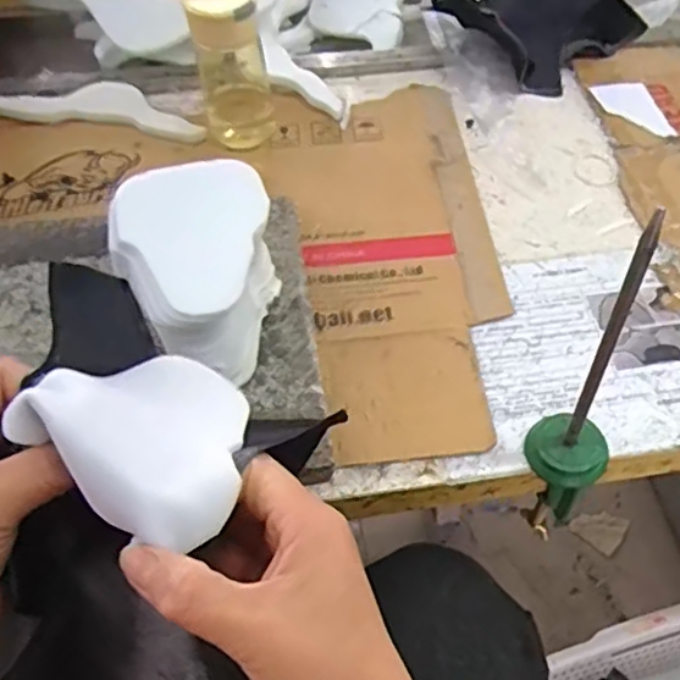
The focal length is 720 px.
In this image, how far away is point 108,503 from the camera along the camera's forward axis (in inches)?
10.83

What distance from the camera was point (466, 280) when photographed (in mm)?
661

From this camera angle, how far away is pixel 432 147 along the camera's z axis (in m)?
0.790

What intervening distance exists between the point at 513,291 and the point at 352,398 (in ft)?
0.608

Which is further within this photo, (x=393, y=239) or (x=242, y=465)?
(x=393, y=239)

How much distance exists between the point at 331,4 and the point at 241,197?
52.6 cm

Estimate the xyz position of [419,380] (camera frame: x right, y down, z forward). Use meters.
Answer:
(0.066, 0.034, 0.596)

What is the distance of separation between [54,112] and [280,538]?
0.693m

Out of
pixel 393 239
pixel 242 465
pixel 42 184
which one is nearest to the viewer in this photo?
pixel 242 465

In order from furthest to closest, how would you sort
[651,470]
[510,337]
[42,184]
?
[42,184] → [510,337] → [651,470]

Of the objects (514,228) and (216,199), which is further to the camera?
(514,228)

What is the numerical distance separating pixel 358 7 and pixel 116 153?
386 mm

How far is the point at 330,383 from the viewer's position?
23.38 inches

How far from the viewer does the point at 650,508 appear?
1.288 meters

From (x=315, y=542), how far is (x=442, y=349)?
13.93 inches

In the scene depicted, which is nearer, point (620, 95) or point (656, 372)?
point (656, 372)

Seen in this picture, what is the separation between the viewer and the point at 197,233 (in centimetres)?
56.8

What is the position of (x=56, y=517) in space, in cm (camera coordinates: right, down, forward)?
(-12.2, 7.7, 31.4)

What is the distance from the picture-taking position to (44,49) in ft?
3.326

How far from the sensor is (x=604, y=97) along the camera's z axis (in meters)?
0.821

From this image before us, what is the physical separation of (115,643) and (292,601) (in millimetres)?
95

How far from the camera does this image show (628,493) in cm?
130.7

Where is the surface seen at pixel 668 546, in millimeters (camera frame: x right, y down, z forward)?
(592, 371, 1243)
